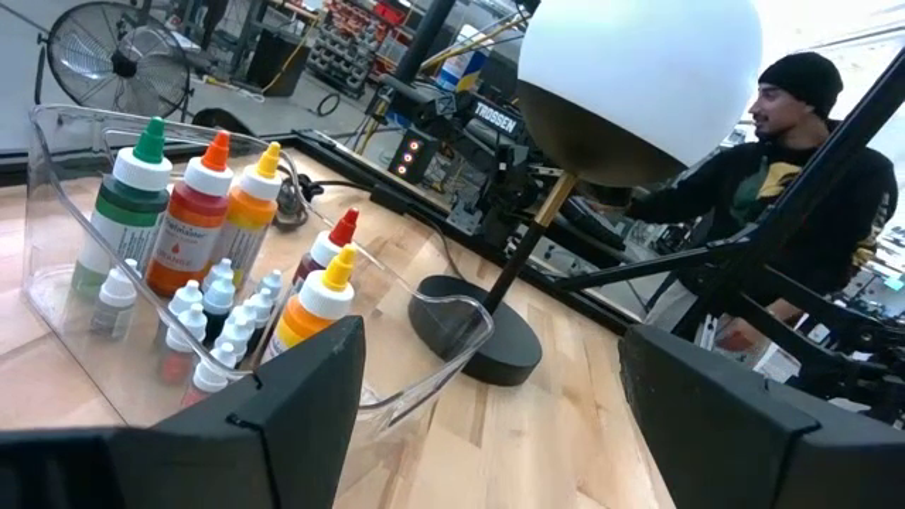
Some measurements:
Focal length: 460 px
fingertip-to-small white cap at <143, 176> lateral offset: 208 mm left
the red-orange bottle at <200, 202> distance (gripper tips): 296 mm
finger-to-orange bottle at <252, 195> gap: 299 mm
fingertips to the small white cap at <143, 176> along approach axis: 190 mm
